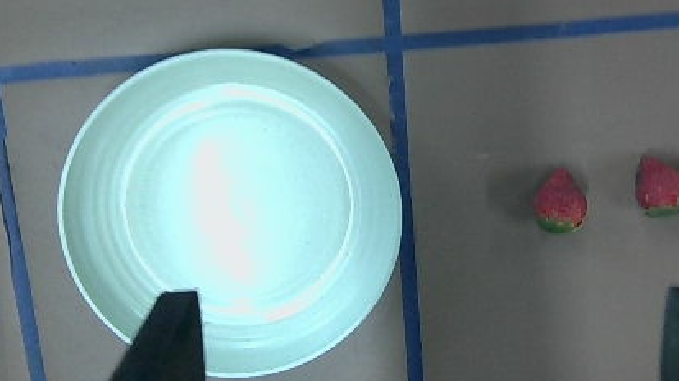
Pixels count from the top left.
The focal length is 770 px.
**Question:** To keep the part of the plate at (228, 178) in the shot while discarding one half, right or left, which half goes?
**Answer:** right

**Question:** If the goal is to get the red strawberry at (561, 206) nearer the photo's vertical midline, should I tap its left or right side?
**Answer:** right

